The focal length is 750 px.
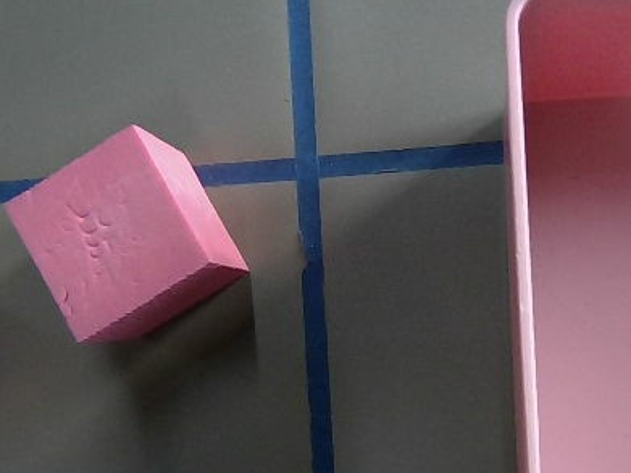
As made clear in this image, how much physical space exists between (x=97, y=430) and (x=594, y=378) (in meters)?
0.223

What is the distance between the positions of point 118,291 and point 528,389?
15.6 centimetres

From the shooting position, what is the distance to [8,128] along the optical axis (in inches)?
14.30

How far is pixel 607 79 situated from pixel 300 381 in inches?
7.14

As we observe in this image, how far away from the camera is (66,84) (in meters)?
0.360

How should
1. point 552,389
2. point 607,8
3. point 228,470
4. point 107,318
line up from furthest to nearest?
point 228,470
point 552,389
point 107,318
point 607,8

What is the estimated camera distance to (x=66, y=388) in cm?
34.7

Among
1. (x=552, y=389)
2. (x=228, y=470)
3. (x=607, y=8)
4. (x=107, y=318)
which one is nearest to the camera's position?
(x=607, y=8)

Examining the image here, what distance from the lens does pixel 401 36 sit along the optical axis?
337 mm

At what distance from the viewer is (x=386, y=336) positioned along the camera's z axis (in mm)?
326

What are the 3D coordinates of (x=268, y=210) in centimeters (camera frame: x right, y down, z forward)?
(-2.1, -1.1, 34.0)

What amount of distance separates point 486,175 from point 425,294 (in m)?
0.059

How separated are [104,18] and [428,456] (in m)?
0.248

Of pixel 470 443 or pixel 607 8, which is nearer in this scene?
pixel 607 8

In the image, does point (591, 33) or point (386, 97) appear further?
point (386, 97)

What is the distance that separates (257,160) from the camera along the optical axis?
13.49 inches

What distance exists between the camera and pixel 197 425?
335 millimetres

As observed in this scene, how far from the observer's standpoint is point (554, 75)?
0.969ft

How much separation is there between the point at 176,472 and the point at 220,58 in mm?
188

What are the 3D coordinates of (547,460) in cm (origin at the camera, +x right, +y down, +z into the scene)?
(9.9, 9.5, 30.6)

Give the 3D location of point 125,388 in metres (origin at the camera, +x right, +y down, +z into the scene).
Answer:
(-0.087, 0.069, 0.343)

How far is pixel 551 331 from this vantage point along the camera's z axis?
312mm
